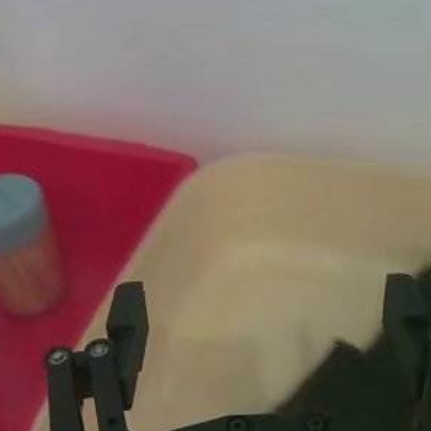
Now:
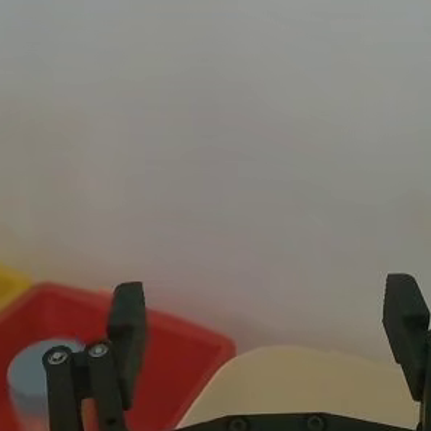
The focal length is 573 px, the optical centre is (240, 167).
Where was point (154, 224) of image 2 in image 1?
[92, 44]
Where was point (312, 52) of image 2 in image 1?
out of view
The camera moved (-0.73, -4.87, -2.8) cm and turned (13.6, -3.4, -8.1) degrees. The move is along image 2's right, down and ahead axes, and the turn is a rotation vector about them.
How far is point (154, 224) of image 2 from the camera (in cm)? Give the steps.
Same point in image 1: (92, 44)
Lens distortion: small
Corrected for the turn = (92, 44) rotated by (-13.6, 3.4, 8.1) degrees = (140, 166)
Shift in y = 166 - 224 = -58 px
Pixels from centre = 166 - 167 = -1 px
Depth = (focal length * move down - pixels from centre * move ahead) / shift = (573 * (-4.87) - (-1) * (-2.8)) / (-58) = (-2790.51 - 2.8) / (-58) = -2793.31 / (-58) = 48.2 cm
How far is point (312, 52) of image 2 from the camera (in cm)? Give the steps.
Same point in image 1: out of view, so can't triangulate
Depth: about 36.9 cm
